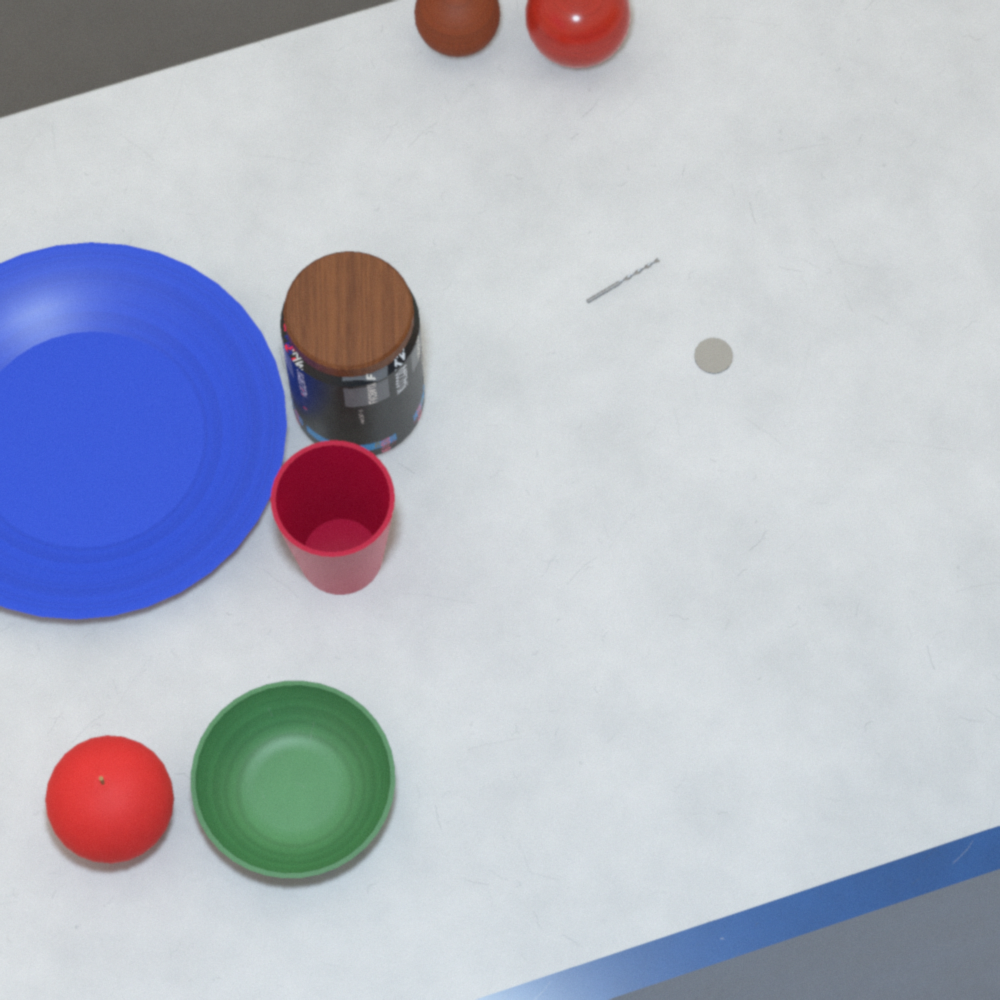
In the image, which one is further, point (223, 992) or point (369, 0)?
point (369, 0)

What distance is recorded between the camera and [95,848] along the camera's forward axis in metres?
1.969

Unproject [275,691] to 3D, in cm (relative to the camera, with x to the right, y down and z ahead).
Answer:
(-13.7, 11.6, 202.7)

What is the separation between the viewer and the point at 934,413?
2.119 meters

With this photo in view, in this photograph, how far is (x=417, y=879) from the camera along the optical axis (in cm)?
201.3

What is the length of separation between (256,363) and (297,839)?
30.8 cm

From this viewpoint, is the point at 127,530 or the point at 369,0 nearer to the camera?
the point at 127,530

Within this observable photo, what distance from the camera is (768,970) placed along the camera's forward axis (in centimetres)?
163.2

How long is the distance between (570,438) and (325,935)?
354 millimetres

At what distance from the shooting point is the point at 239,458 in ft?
6.879

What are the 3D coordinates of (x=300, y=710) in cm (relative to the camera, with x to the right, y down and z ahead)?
(-12.2, 12.9, 203.6)

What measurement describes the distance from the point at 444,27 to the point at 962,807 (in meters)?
0.603

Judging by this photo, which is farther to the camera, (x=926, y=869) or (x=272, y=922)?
(x=272, y=922)

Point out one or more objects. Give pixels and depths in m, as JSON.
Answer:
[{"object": "jar", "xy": [353, 351], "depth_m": 1.981}, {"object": "bowl", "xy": [292, 779], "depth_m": 2.031}]

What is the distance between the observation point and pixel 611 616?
207.2 centimetres

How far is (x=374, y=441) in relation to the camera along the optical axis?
6.831ft

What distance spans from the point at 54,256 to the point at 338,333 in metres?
0.249

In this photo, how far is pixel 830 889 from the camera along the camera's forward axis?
1.586 meters
